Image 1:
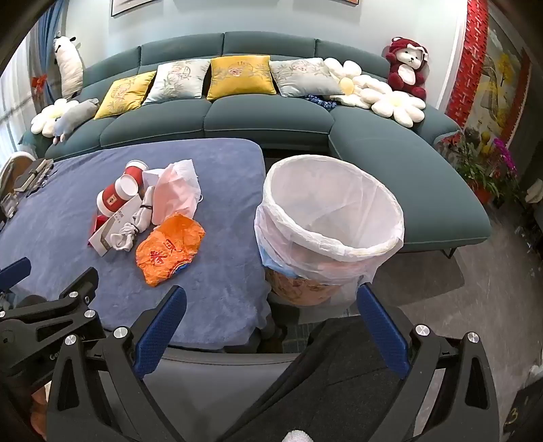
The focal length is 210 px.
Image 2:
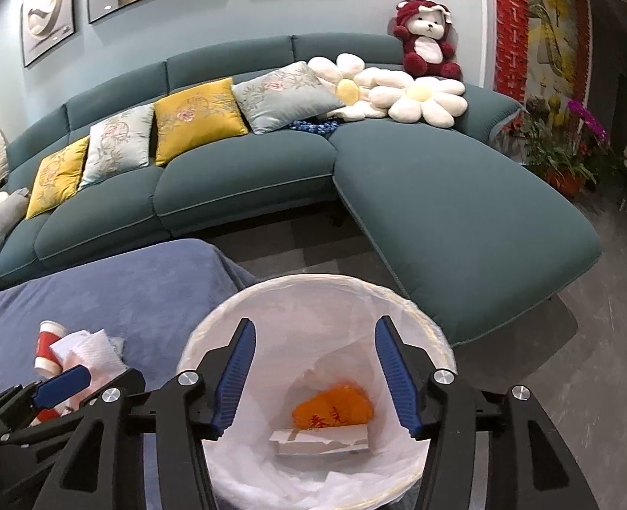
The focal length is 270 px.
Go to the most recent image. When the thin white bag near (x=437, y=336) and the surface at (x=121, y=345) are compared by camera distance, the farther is the surface at (x=121, y=345).
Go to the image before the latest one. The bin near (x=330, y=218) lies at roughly 49.5 centimetres from the camera.
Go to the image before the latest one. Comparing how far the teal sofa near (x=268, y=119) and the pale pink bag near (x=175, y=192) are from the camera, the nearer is the pale pink bag.
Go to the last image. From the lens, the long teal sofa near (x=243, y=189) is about 92.5 centimetres away.
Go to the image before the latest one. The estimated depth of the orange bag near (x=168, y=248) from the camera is 31.6 centimetres.
